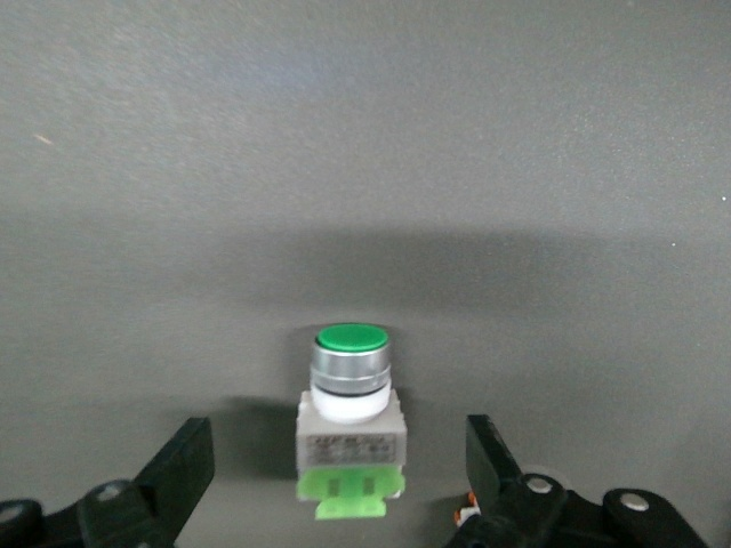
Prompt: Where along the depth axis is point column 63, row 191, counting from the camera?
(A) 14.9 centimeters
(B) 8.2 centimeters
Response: (A)

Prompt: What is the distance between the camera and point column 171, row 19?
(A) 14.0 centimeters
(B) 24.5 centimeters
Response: (A)

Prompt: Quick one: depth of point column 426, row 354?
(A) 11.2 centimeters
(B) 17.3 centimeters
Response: (B)

